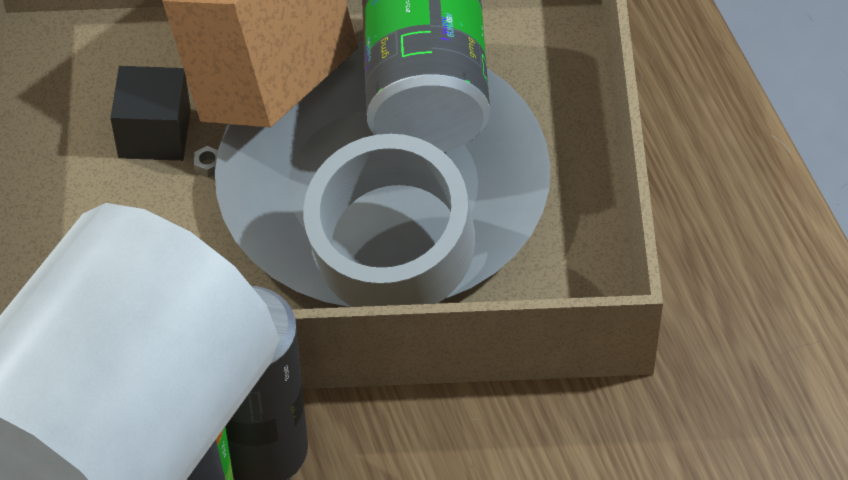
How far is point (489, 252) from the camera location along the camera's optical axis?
4.568ft

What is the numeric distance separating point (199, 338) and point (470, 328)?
1.270ft

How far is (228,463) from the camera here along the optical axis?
126.7 cm

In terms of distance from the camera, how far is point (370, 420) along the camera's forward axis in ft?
4.425

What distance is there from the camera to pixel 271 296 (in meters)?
1.236

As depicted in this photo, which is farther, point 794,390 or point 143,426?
point 794,390

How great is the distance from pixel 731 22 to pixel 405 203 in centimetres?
103.8

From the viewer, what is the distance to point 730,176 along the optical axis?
4.745ft

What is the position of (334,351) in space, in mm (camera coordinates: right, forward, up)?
(-51, 1328, -63)

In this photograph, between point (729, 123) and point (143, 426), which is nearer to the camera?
point (143, 426)

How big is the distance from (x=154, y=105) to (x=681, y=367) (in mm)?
356

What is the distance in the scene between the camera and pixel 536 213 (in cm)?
140.4

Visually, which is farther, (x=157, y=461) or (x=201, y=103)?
(x=201, y=103)

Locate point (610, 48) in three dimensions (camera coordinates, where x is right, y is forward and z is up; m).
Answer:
(0.118, 1.478, 0.121)

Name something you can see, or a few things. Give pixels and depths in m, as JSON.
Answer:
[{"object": "cube", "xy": [150, 113], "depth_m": 1.422}]

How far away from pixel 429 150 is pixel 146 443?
459 mm

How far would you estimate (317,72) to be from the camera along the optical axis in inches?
56.39

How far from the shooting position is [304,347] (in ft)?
4.342
